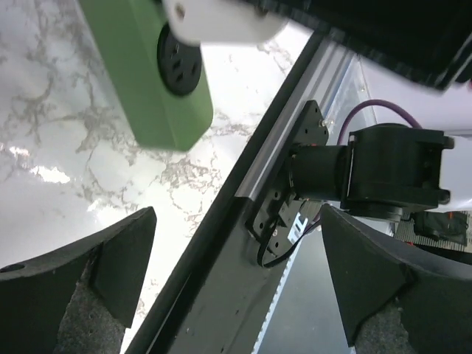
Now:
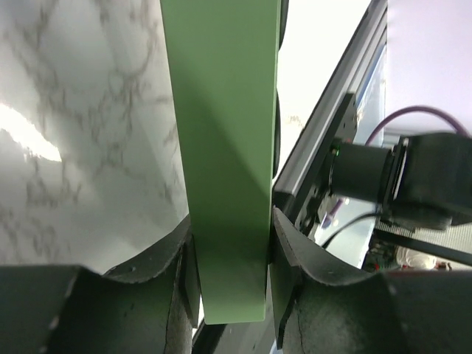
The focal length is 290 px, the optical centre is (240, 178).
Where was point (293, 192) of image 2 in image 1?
[251, 196]
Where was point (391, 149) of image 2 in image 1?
[346, 147]
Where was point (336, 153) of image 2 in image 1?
[294, 156]
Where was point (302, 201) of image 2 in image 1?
[259, 204]
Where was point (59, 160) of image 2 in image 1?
out of view
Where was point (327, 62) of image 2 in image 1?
[271, 75]
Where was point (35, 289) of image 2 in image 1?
on the gripper
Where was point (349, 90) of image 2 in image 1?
[310, 98]
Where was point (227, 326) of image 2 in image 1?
[183, 325]
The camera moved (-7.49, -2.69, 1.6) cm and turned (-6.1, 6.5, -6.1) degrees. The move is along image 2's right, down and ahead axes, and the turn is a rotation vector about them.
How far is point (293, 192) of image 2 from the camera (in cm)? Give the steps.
Same point in image 1: (251, 196)
Lens distortion: small
With the camera's turn undone = (251, 196) rotated by (6.1, -6.5, 6.1) degrees = (218, 164)
Parallax in x = 218 - 293 = -75 px
Pixels from centre = 218 - 240 = -22 px
Depth = (focal length * move right - pixels from centre * move ahead) / parallax = (290 * (-7.49) - (-22) * 1.6) / (-75) = (-2172.1 - (-35.2)) / (-75) = -2136.9 / (-75) = 28.5 cm
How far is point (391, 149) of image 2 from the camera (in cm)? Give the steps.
Same point in image 1: (346, 147)
Lens distortion: small
With the camera's turn undone = (346, 147) rotated by (6.1, -6.5, 6.1) degrees = (316, 127)
Parallax in x = 316 - 391 = -75 px
Pixels from centre = 316 - 240 = 76 px
Depth = (focal length * move right - pixels from centre * move ahead) / parallax = (290 * (-7.49) - 76 * 1.6) / (-75) = (-2172.1 - 121.6) / (-75) = -2293.7 / (-75) = 30.6 cm
